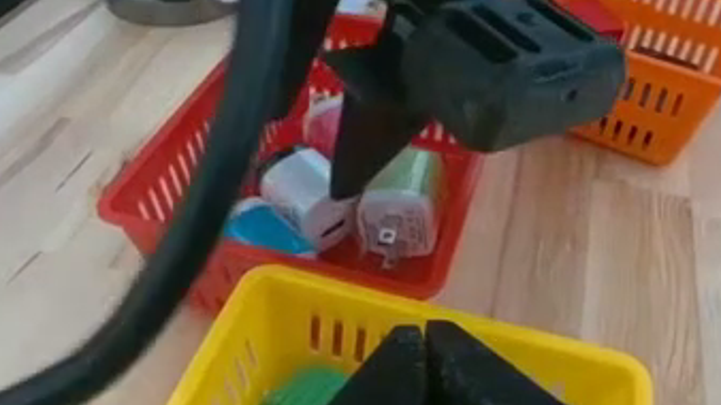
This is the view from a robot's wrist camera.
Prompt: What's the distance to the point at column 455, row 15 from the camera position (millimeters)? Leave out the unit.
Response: 168

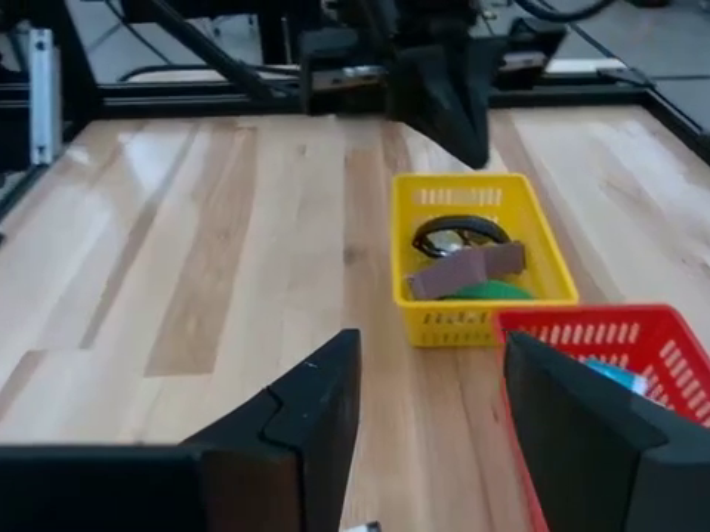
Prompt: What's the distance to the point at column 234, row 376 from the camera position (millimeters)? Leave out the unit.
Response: 324

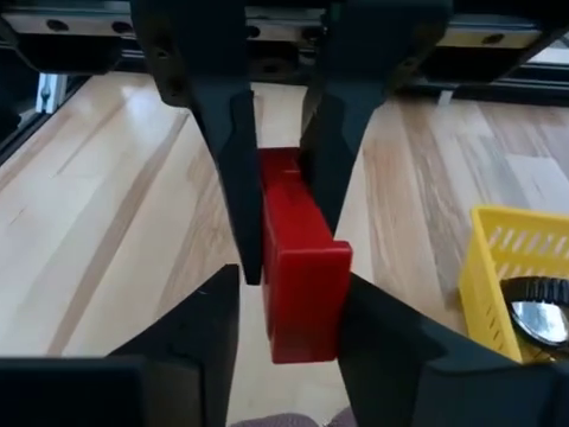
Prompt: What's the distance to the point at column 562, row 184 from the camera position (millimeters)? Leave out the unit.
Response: 351

